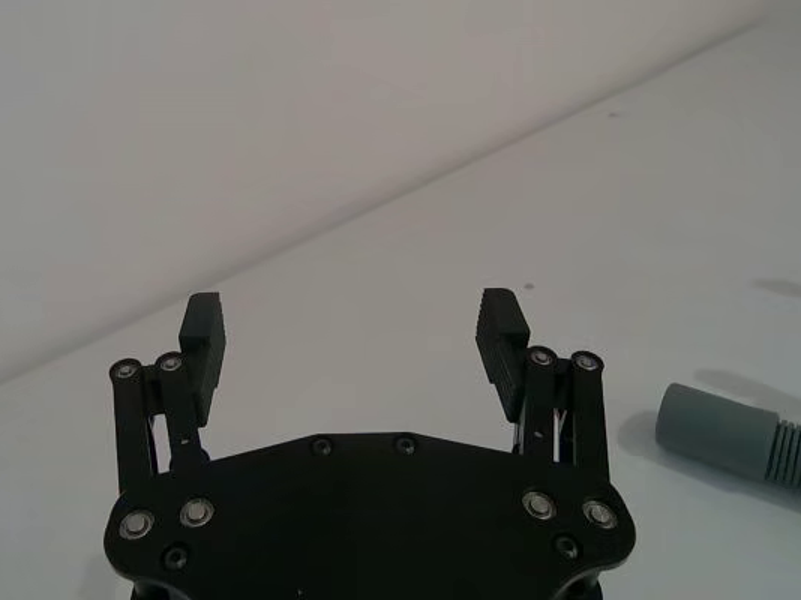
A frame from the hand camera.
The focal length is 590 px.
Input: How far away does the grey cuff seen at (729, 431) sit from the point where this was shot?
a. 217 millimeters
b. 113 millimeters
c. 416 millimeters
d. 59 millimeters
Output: a
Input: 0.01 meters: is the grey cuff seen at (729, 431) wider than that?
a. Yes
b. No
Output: a
